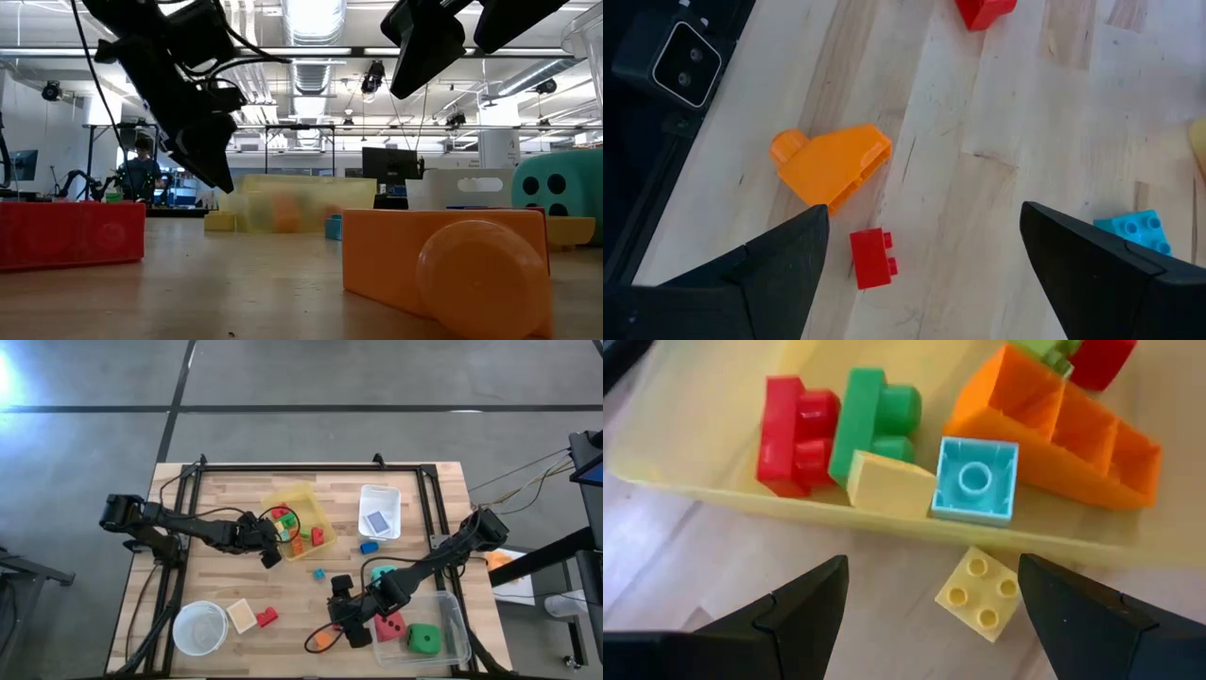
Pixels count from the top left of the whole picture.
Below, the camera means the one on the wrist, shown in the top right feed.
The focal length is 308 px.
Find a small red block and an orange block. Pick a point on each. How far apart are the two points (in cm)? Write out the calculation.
Small red block: at (873, 257), depth: about 17.7 cm
Orange block: at (832, 163), depth: about 18.7 cm
Difference across the image: about 6.1 cm
Depth difference = 18.7 - 17.7 = 1.0 cm
Total distance = sqrt(difference across the image^2 + depth difference^2) = sqrt(6.1^2 + 1.0^2) = 6.2 cm
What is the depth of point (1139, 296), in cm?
6.0
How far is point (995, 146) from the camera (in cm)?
22.8
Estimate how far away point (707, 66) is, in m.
0.21
